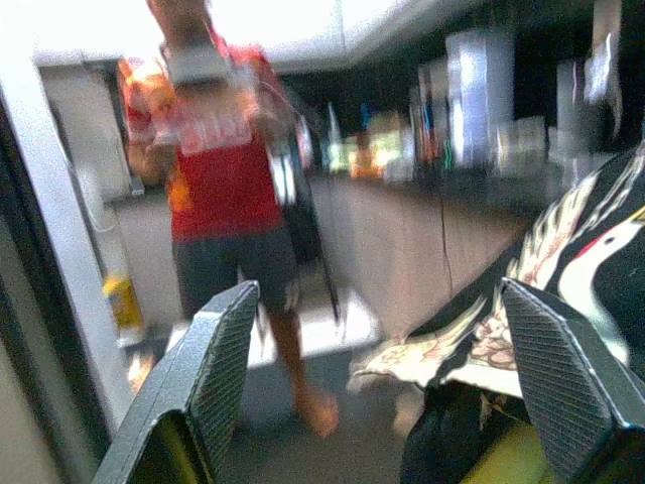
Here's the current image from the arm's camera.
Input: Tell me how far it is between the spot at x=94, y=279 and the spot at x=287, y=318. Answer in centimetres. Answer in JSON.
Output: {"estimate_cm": 53.5}
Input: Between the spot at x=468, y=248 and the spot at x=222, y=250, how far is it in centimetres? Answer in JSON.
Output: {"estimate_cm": 65.3}
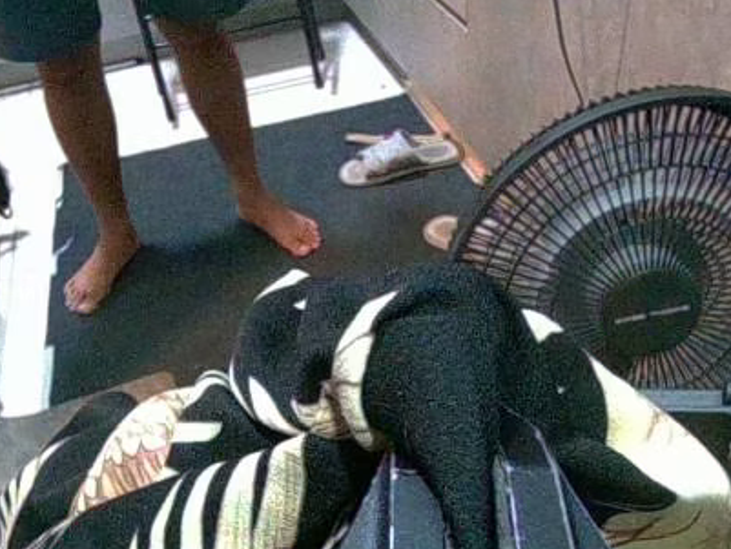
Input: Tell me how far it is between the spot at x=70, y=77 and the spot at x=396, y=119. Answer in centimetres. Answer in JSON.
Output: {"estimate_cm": 64.0}
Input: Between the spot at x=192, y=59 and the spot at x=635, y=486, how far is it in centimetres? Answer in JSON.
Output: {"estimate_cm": 110.7}
